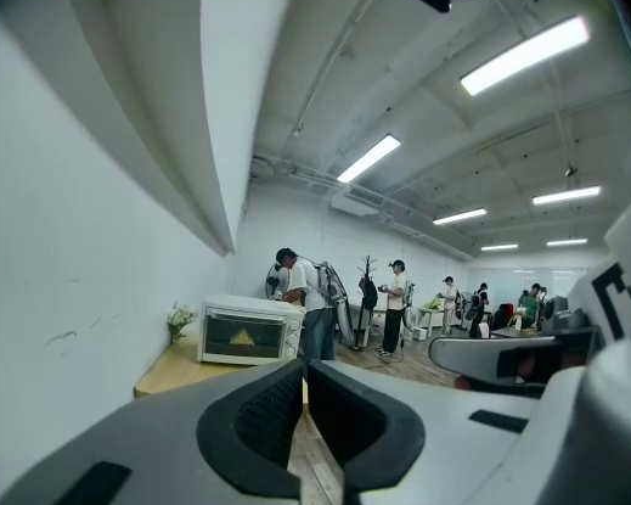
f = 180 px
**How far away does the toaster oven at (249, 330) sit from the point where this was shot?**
70.9 cm.

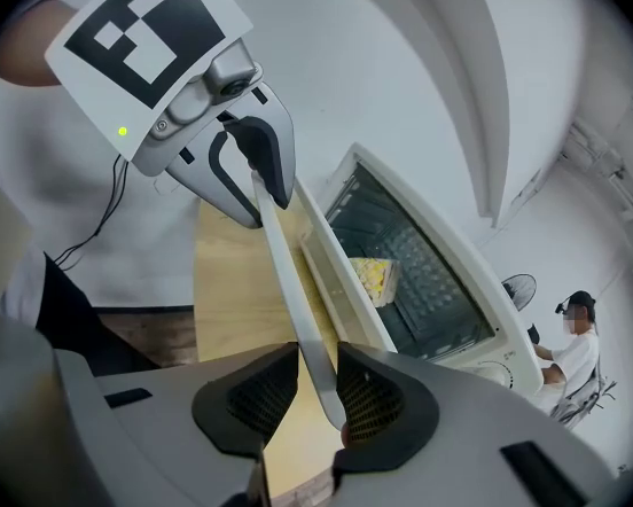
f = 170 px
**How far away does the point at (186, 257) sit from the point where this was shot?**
55.3 cm.

